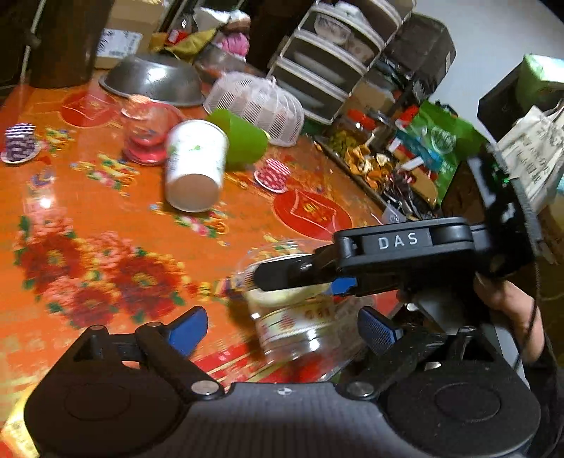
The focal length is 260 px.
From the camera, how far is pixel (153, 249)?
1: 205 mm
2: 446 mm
1

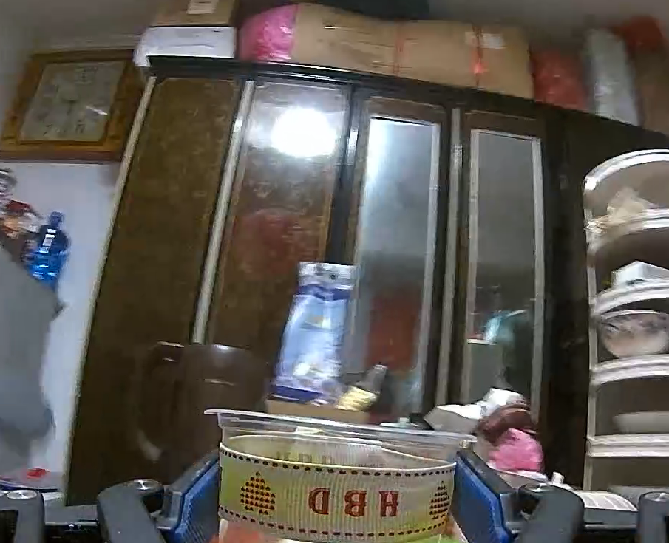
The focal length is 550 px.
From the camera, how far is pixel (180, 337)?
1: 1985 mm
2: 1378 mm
2

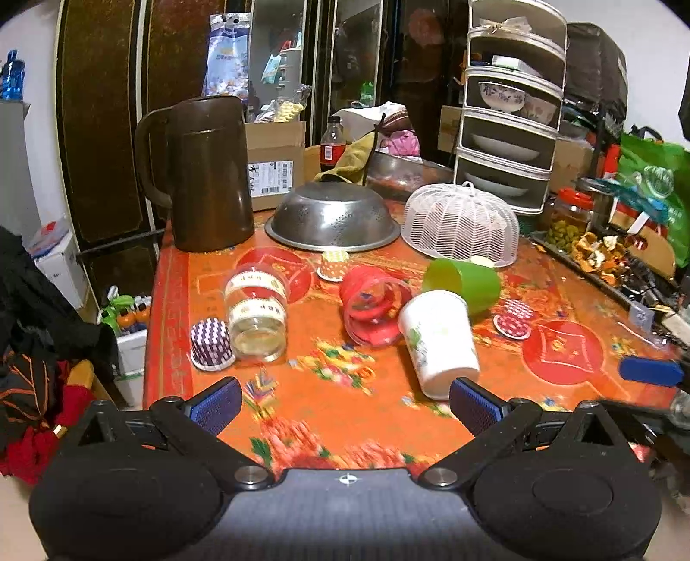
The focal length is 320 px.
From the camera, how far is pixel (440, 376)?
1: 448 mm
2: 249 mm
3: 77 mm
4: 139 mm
2

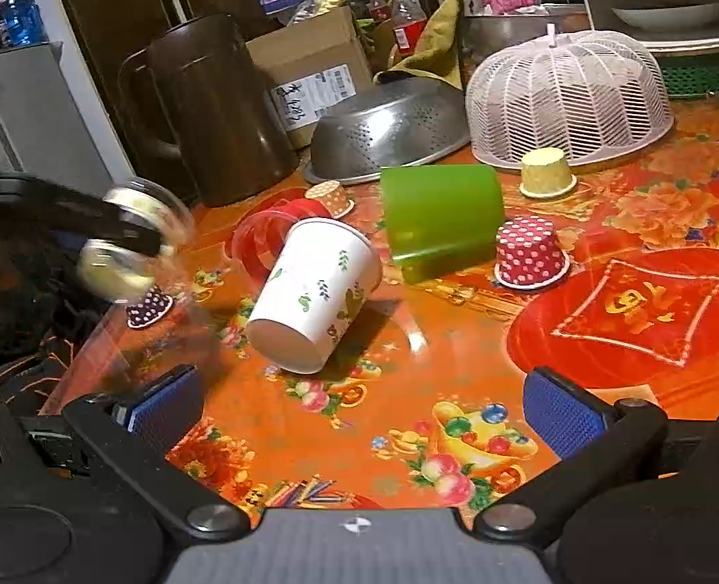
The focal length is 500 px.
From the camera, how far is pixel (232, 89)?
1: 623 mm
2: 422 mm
1

